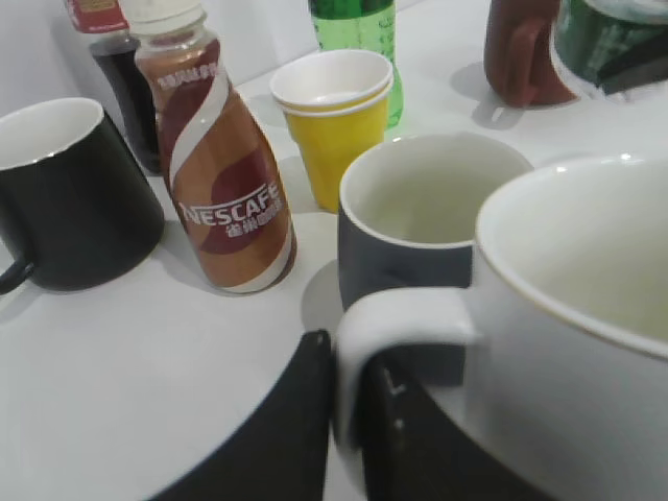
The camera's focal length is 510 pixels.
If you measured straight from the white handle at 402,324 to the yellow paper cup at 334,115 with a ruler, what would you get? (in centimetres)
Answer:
The actual distance between the white handle at 402,324 and the yellow paper cup at 334,115 is close to 19.9 centimetres.
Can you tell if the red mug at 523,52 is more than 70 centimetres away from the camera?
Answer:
no
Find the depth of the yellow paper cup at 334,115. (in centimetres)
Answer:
The distance from the camera to the yellow paper cup at 334,115 is 27.7 centimetres.
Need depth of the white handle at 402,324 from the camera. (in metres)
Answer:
The range from the camera to the white handle at 402,324 is 0.095 metres.
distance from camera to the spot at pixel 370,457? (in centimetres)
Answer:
The camera is separated from the spot at pixel 370,457 by 9.4 centimetres.
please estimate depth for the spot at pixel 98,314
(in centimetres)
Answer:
The camera sees the spot at pixel 98,314 at a depth of 29.0 centimetres.
